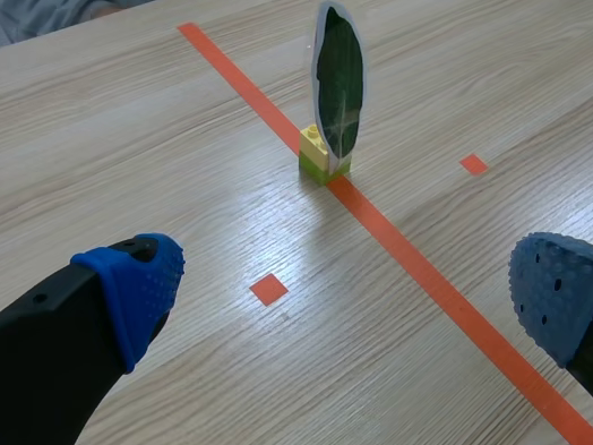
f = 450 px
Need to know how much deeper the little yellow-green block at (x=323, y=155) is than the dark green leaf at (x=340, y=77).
5.7 centimetres
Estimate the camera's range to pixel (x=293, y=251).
33.6 centimetres
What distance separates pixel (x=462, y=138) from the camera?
40.8 centimetres
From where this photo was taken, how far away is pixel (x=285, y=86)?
44.1 centimetres
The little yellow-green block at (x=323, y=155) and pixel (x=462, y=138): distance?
14.7 centimetres
